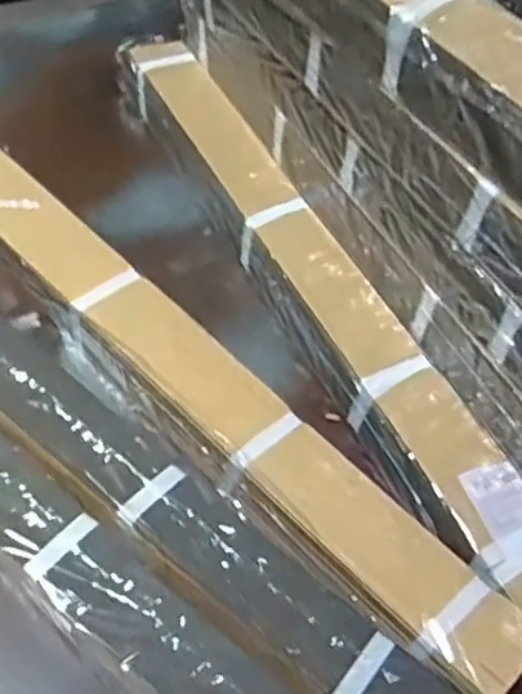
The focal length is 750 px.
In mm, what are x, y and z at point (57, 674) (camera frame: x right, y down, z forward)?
(-199, 321, 702)

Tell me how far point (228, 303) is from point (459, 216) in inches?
14.99

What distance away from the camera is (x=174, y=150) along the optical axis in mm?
1160

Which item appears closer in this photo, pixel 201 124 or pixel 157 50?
pixel 201 124

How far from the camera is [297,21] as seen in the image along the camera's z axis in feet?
2.943

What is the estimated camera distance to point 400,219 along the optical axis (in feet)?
2.867

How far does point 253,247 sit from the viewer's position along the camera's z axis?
1.001 metres

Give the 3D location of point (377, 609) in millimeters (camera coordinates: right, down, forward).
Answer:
(113, 256, 717)

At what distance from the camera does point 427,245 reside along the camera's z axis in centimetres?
84.7

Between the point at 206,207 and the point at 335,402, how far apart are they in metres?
0.376

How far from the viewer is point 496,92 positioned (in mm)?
691

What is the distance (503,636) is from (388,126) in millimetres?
530

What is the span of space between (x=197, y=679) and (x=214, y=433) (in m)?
0.260

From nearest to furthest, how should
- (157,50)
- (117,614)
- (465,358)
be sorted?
(117,614) → (465,358) → (157,50)

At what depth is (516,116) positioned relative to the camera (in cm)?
67.6

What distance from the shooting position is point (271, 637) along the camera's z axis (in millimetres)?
654

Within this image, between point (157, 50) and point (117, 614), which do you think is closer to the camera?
point (117, 614)

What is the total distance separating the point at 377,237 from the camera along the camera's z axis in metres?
0.928

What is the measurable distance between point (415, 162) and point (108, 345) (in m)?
0.391

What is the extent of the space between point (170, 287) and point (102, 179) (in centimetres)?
23.5

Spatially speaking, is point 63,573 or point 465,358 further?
point 465,358

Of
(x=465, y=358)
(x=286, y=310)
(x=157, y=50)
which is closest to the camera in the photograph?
(x=465, y=358)

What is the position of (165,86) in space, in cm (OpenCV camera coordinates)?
(-14.6, -39.3, 116.3)
